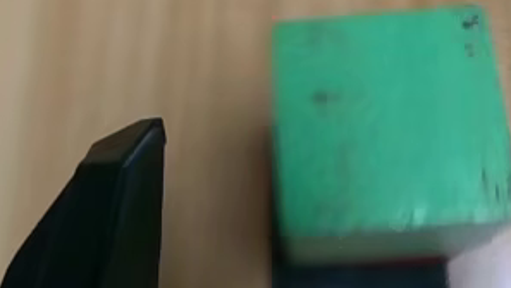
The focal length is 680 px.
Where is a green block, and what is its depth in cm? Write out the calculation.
Position in the image: (396, 168)
Opposite edges: (276, 146), (505, 126)
Apparent span = √((505 − 276)² + (146 − 126)²) = 230 px
True span ≈ 4.4 cm
Distance from the camera = focal length × true span ÷ apparent span = 680 × 4.4 ÷ 230 = 13.0 cm
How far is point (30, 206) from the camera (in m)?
0.200
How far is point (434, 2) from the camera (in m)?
0.214
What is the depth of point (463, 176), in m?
0.127
